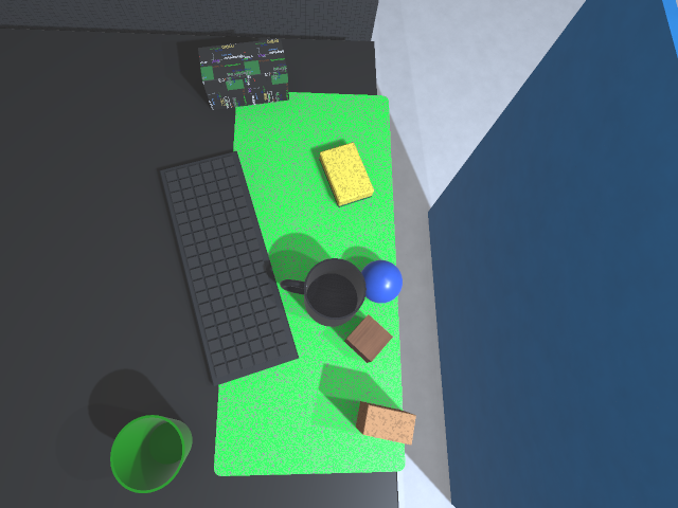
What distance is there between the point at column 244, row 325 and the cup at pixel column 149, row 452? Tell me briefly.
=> ~21.5 centimetres
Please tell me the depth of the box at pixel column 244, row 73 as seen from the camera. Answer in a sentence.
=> That's 70.3 centimetres.
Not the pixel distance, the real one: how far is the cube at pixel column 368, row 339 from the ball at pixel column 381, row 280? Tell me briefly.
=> Around 8.7 centimetres, point to point.
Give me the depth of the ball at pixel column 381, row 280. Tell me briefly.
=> Approximately 64.2 centimetres.
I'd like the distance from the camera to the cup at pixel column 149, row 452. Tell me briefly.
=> 61.5 centimetres from the camera.
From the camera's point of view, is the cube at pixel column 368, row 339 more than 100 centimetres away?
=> Nope
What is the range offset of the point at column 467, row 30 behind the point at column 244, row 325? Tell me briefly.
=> About 135.7 centimetres further away.
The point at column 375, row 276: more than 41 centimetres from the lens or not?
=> Yep
